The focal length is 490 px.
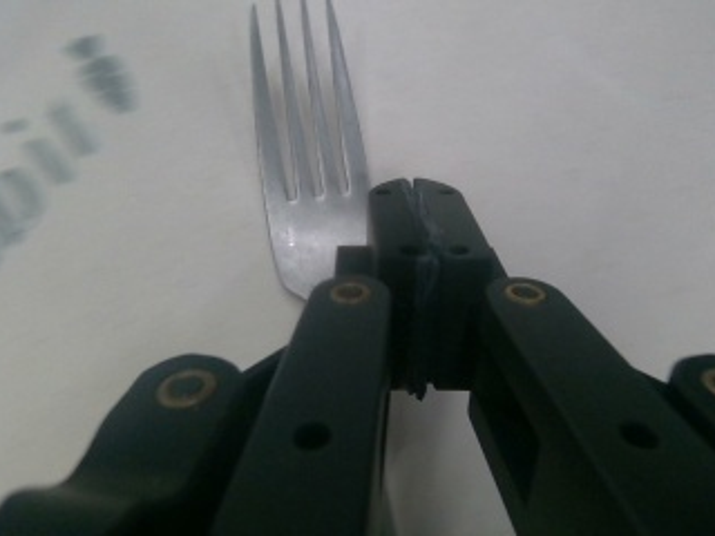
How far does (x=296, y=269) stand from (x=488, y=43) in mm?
73

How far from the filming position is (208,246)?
0.105 m

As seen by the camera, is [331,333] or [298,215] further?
[298,215]

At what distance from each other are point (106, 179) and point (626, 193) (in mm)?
121

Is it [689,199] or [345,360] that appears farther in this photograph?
[689,199]

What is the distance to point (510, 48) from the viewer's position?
119 mm

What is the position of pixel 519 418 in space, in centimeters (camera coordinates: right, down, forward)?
(2.5, 2.4, 7.5)

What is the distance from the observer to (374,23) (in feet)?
0.380

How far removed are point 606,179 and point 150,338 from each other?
4.37 inches

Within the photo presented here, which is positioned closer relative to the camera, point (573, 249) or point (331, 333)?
point (331, 333)

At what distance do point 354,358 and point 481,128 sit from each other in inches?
2.90

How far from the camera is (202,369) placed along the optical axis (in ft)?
0.223

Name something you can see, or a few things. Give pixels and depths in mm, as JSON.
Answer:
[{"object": "metal fork", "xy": [309, 146], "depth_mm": 110}]

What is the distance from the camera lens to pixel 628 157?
11.8 cm

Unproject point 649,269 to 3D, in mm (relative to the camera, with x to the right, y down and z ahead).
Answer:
(71, 0, 114)

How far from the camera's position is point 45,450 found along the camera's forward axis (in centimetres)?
9.8

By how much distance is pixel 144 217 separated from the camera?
0.346ft

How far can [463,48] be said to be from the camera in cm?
11.7
